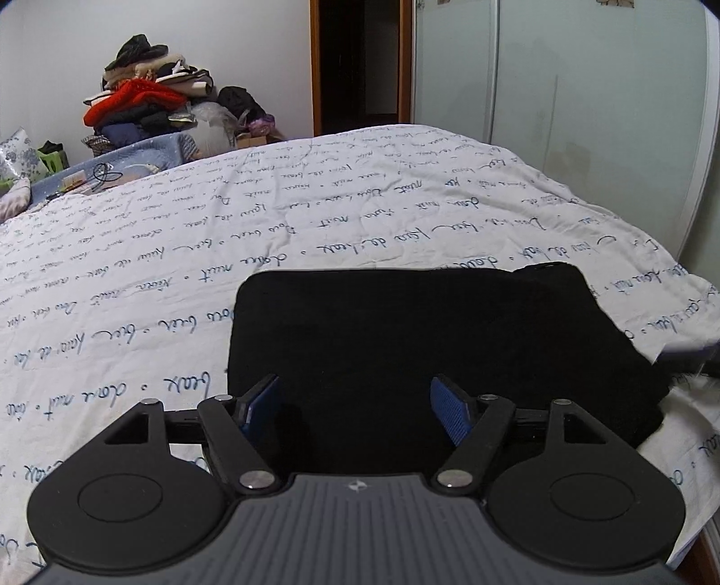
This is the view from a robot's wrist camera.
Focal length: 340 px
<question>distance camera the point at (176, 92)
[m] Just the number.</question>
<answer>1.71</answer>
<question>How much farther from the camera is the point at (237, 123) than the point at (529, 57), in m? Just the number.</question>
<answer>1.40</answer>
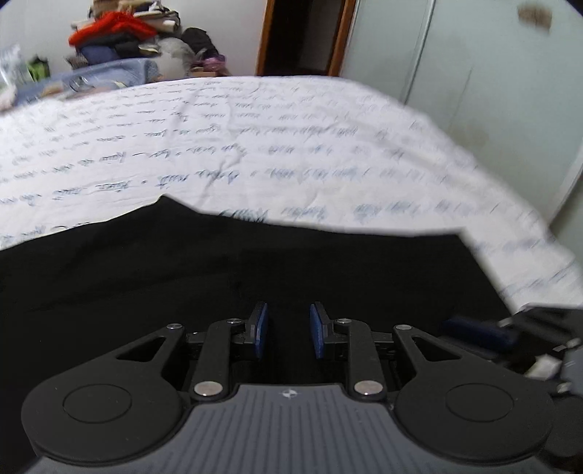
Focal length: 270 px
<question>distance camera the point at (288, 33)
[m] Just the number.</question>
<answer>3.08</answer>
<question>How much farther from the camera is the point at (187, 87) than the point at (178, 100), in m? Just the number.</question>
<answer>0.08</answer>
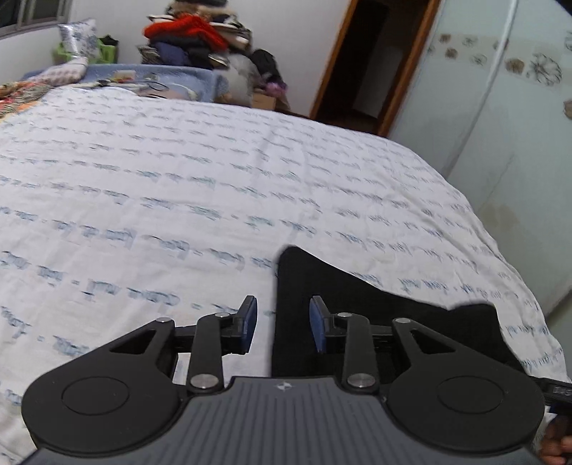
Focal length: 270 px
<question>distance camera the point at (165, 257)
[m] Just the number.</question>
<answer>0.25</answer>
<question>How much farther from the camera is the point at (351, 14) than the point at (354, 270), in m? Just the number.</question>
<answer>1.59</answer>
